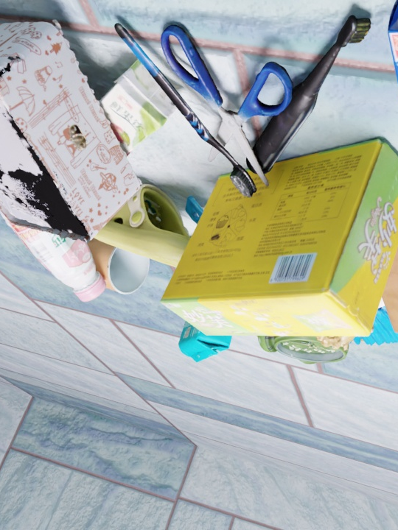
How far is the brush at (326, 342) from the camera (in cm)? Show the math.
Opposite edges: (187, 198), (385, 308)
Actual size across the line of sight ≈ 24.7 cm
Size in pixels = √((385 − 187)² + (308 − 198)²) = 227 px
Focal length ≈ 680 px
Distance from the camera = focal length × actual size / size in pixels = 680 × 24.7 / 227 = 74.0 cm
